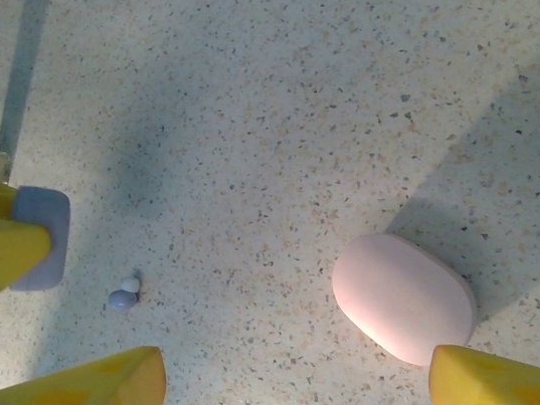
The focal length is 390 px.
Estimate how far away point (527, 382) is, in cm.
7.1
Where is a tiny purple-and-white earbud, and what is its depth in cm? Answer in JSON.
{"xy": [123, 296], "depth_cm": 26.5}
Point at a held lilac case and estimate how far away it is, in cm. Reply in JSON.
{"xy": [58, 239], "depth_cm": 20.5}
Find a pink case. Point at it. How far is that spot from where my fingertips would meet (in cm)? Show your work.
Where the fingertips would meet: pixel (296, 366), depth: about 9.3 cm
Pink case: pixel (404, 298), depth: about 15.0 cm
Forward = object depth - fingertip depth = 15.0 - 9.3 = 5.7 cm
Right of the fingertips: about 4.2 cm
Down from the fingertips: about -0.5 cm
Total distance = sqrt(forward^2 + right^2 + down^2) = sqrt(5.7^2 + 4.2^2 + (-0.5)^2) = 7.1 cm
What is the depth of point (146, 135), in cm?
28.3
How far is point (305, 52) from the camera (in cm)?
21.4
